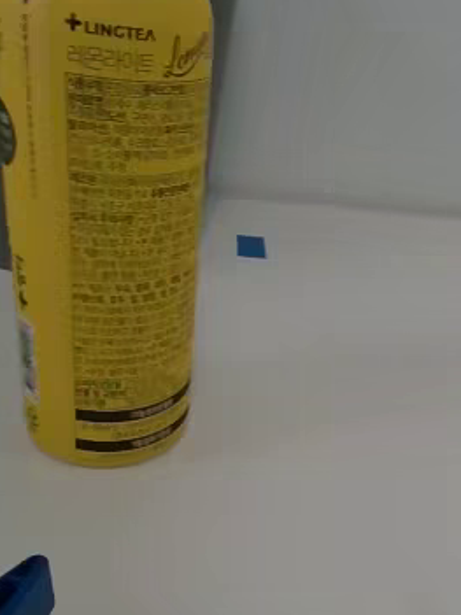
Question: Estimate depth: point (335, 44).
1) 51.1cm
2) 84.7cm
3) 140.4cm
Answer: 1)

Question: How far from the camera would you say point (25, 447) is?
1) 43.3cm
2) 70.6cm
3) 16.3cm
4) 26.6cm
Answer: 4)

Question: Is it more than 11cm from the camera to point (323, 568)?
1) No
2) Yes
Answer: 2)

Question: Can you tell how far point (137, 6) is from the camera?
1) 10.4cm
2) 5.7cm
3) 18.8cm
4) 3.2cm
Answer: 3)

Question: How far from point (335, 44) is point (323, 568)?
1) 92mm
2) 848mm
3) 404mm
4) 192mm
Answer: 3)

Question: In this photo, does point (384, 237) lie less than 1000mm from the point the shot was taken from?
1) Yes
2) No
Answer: 1)

